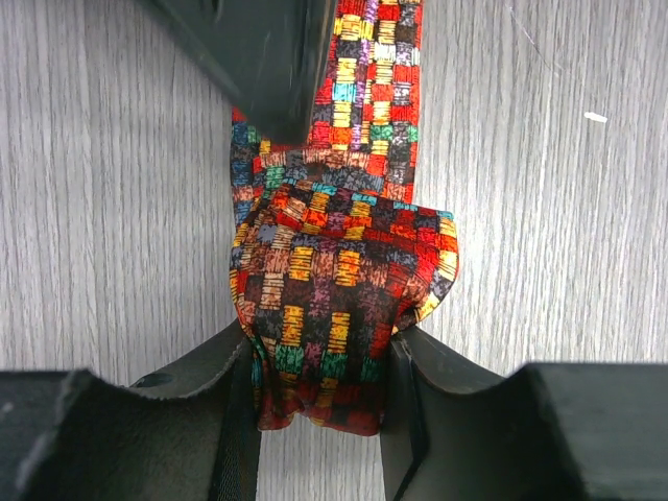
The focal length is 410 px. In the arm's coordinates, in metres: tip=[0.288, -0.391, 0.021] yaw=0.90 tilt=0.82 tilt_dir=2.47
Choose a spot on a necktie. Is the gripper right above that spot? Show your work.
Necktie: pixel (339, 263)
Where the gripper would land: (325, 302)
Gap right in the picture ≈ 0.004 m
Gap up in the picture ≈ 0.018 m
Picture right, in the arm's axes = (cos(yaw), sin(yaw)) = (cos(0.90), sin(0.90)) = (0.622, 0.783)
Picture up, in the arm's axes = (-sin(yaw), cos(yaw)) = (-0.783, 0.622)
Move = gap right × picture right + gap up × picture up = 0.004 × (0.622, 0.783) + 0.018 × (-0.783, 0.622) = (-0.012, 0.014) m
New position = tip + move = (0.288, -0.391) + (-0.012, 0.014) = (0.276, -0.377) m
Distance to move = √((-0.012)² + 0.014²) = 0.018 m
Lined up (within 0.02 m)? 0.018 < 0.02, so yes
